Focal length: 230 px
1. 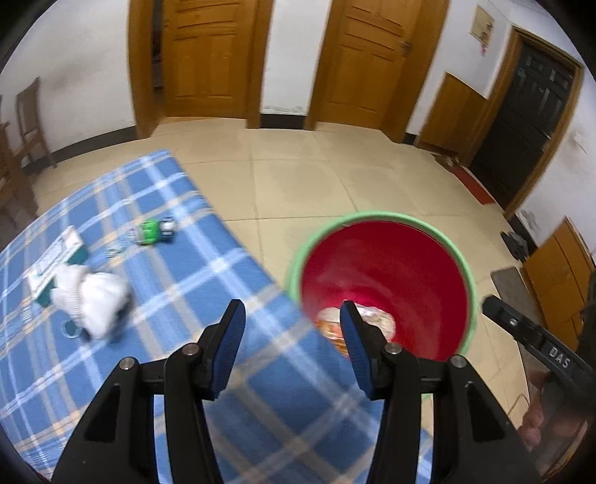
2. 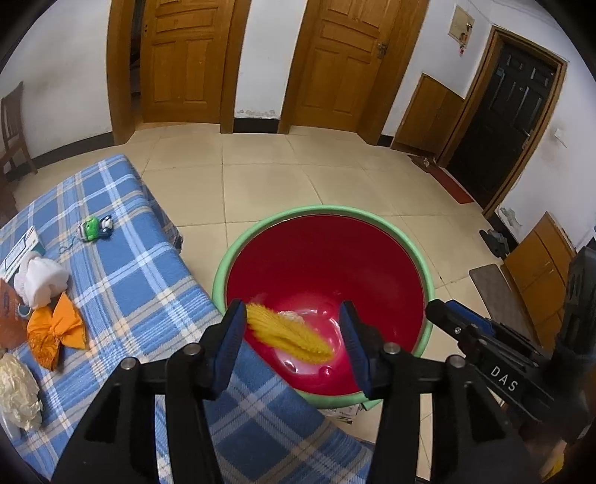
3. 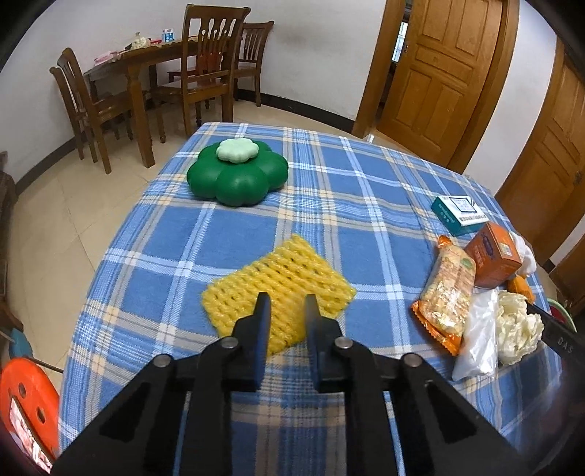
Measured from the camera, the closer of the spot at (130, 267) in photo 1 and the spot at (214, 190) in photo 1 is the spot at (130, 267) in photo 1.
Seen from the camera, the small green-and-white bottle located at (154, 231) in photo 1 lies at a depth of 0.19 m.
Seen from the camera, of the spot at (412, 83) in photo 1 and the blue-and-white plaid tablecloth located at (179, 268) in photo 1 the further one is the spot at (412, 83) in photo 1.
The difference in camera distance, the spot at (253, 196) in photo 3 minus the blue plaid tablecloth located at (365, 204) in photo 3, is -0.03 m.
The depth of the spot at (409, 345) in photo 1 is 0.35 m.
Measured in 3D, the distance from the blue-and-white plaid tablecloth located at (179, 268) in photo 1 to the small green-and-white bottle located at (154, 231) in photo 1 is 0.05 m.
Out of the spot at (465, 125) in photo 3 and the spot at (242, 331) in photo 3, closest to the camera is the spot at (242, 331) in photo 3.
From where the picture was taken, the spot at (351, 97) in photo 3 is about 1.51 m away.
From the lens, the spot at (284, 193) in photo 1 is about 1.13 m away.
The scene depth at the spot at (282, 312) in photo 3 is 0.13 m.
